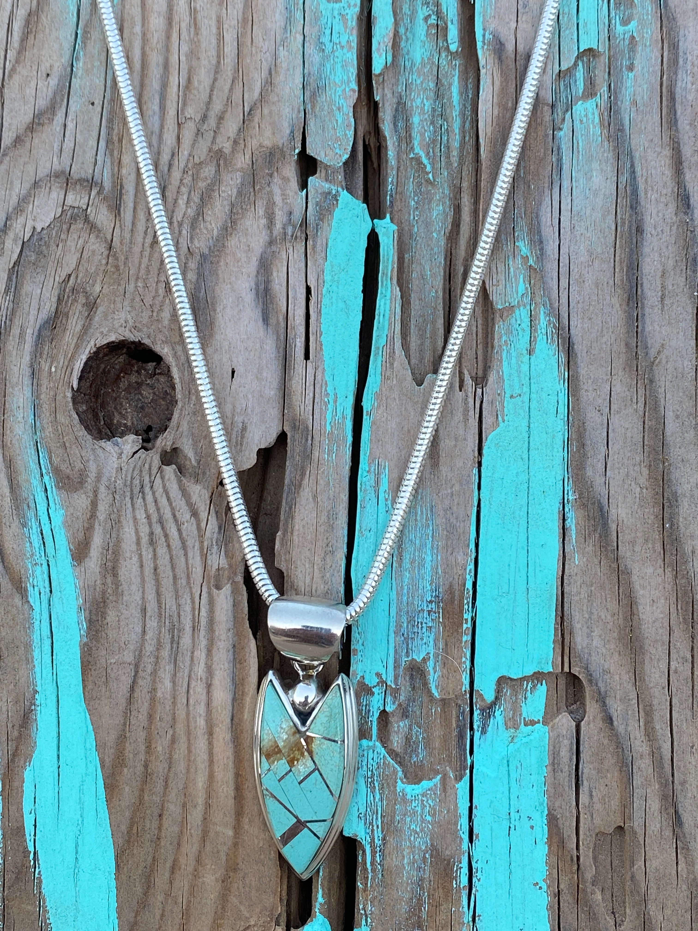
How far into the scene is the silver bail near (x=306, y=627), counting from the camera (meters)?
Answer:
0.160
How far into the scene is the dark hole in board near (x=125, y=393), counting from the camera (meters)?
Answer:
0.181
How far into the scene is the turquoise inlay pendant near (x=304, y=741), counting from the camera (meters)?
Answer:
0.165
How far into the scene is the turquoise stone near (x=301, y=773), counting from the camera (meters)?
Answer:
0.166
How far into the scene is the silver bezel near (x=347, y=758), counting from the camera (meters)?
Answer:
0.165
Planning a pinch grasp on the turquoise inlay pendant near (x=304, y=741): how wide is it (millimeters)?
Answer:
17
